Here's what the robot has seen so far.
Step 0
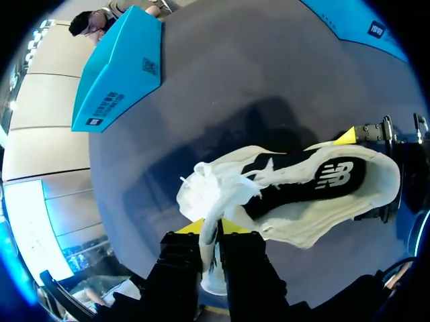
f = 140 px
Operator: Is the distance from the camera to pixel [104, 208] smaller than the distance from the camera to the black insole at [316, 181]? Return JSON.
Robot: {"value": false}
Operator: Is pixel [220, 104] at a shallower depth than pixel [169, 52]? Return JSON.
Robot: {"value": true}
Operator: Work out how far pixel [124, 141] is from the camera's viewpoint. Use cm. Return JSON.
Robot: {"value_cm": 34.2}
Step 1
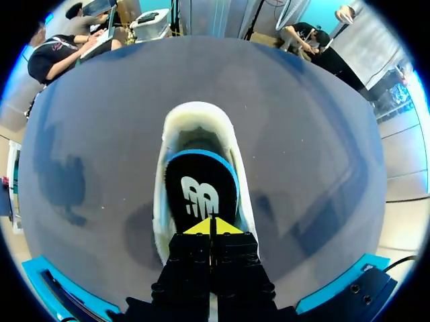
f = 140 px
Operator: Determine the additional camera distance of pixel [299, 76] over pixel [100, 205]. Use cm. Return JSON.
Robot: {"value_cm": 8.3}
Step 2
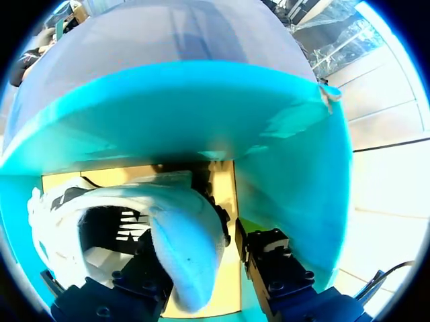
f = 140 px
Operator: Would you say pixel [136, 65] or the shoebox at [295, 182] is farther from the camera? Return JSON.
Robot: {"value": "pixel [136, 65]"}
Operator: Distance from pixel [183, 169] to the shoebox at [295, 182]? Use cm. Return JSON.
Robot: {"value_cm": 12.0}
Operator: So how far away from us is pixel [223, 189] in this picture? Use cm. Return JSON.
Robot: {"value_cm": 16.3}
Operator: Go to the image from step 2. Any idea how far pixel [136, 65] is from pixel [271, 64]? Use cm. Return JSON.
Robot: {"value_cm": 23.4}
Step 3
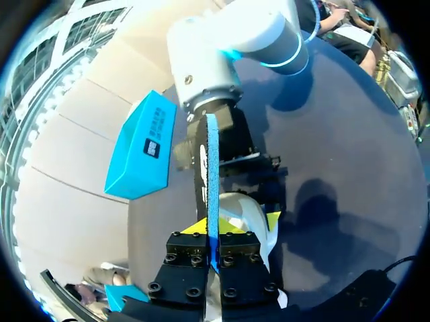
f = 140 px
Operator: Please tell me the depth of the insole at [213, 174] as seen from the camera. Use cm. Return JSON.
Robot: {"value_cm": 8.4}
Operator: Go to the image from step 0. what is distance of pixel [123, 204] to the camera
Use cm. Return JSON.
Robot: {"value_cm": 38.0}
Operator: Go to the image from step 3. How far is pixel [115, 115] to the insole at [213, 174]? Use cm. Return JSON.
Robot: {"value_cm": 228.7}
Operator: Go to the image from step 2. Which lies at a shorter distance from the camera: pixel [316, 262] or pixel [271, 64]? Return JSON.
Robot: {"value": "pixel [316, 262]"}
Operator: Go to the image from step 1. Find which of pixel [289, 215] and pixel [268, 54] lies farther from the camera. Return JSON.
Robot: {"value": "pixel [268, 54]"}
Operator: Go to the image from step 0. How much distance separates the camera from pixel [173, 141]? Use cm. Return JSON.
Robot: {"value_cm": 26.7}
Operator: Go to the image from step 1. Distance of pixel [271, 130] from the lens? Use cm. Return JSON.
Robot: {"value_cm": 21.4}
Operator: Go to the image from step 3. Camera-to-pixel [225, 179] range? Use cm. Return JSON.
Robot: {"value_cm": 29.0}
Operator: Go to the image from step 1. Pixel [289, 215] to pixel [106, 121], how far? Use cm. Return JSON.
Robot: {"value_cm": 34.7}
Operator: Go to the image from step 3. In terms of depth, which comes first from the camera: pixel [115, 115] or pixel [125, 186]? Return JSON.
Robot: {"value": "pixel [125, 186]"}
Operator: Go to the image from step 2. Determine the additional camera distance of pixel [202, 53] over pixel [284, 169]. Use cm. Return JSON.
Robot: {"value_cm": 10.4}
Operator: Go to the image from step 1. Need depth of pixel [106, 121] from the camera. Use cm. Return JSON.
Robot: {"value_cm": 19.2}
